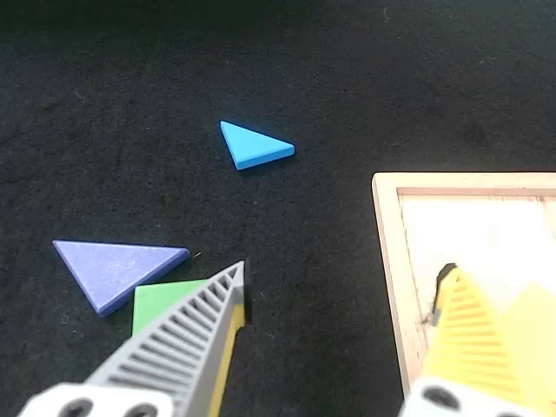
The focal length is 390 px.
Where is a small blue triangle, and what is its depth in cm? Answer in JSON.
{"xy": [254, 148], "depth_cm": 21.9}
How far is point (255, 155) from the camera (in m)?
0.216
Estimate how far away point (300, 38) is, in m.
0.283
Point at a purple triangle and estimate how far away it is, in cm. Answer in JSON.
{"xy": [117, 268], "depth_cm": 18.1}
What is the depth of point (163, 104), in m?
0.249
